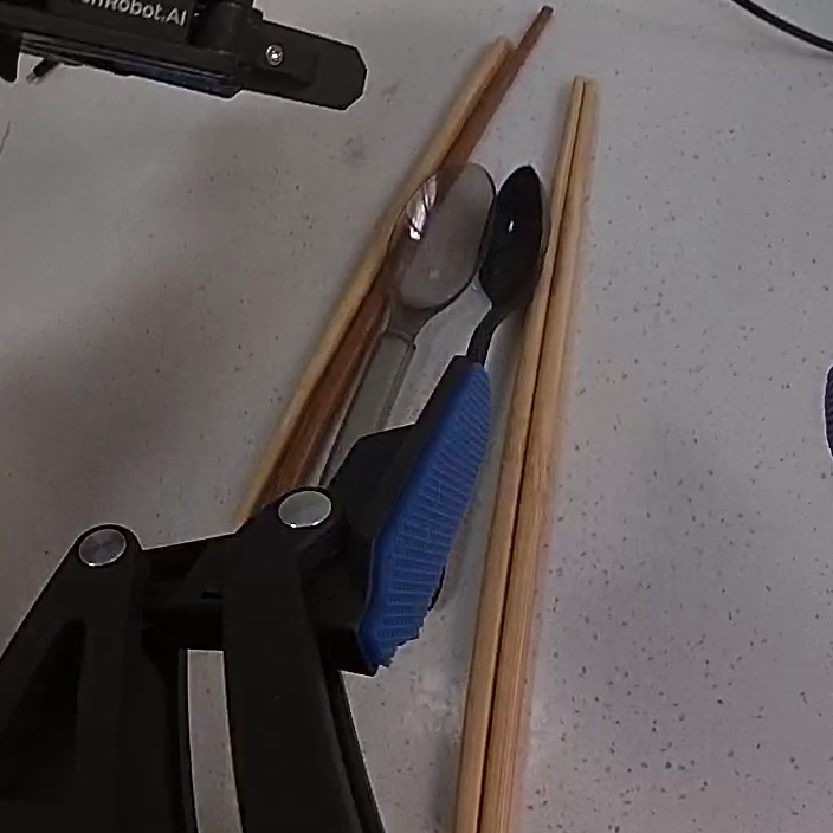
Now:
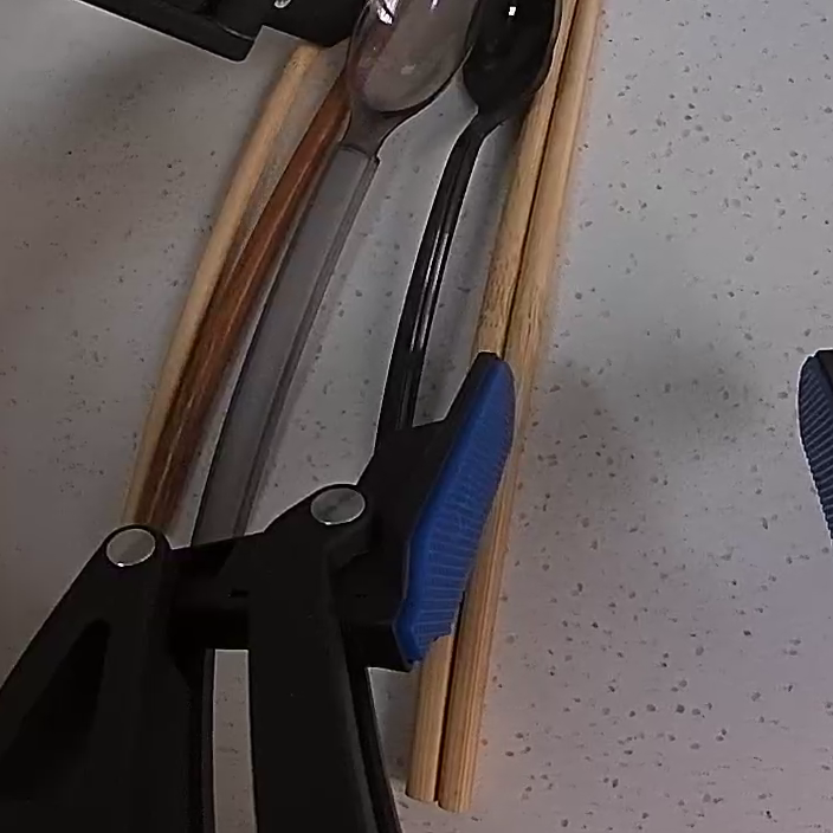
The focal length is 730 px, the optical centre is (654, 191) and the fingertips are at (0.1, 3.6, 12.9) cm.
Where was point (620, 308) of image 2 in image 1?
[609, 456]
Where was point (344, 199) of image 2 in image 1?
[390, 375]
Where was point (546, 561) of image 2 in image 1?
[556, 650]
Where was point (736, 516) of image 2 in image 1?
[706, 610]
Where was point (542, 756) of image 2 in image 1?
[557, 808]
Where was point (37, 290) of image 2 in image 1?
[123, 443]
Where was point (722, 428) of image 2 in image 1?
[692, 543]
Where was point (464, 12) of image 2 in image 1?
[476, 228]
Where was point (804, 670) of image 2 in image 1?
[770, 730]
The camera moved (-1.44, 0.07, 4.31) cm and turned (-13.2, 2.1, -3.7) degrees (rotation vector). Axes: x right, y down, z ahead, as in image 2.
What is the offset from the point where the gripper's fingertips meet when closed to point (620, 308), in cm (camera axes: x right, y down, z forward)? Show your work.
In image 1: (609, 456)
Lens distortion: small
Corrected for the turn = (609, 456) rotated by (13.2, -2.1, 3.7) degrees = (574, 274)
Shift in x = 574 - 620 = -46 px
Pixels from centre = 574 - 654 = -80 px
Depth = (focal length × move right - pixels from centre × move ahead) / shift = (730 × (-1.44) - (-80) × 4.31) / (-46) = (-1051.2 - (-344.8)) / (-46) = -706.4 / (-46) = 15.4 cm
Right of the camera = (x - centre x) × depth / focal length = (620 - 654) × 15.4 / 730 = -0.7 cm
Down from the camera = (y - centre y) × depth / focal length = (308 - 191) × 15.4 / 730 = 2.5 cm
Offset = (right, down, depth) - fingertips = (-0.7, 2.5, 15.4) - (0.1, 3.6, 12.9) = (-0.8, -1.1, 2.5) cm
Between the fingers? no
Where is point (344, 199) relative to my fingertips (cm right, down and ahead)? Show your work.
In image 1: (390, 375)
Lens distortion: too large to triangulate
Estimated depth ≈ 15.2 cm
Right of the camera ≈ -6.9 cm
Down from the camera ≈ 0.2 cm
Offset = (right, down, depth) - fingertips = (-6.9, 0.2, 15.2) - (0.1, 3.6, 12.9) = (-7.0, -3.4, 2.3) cm
Between the fingers? no
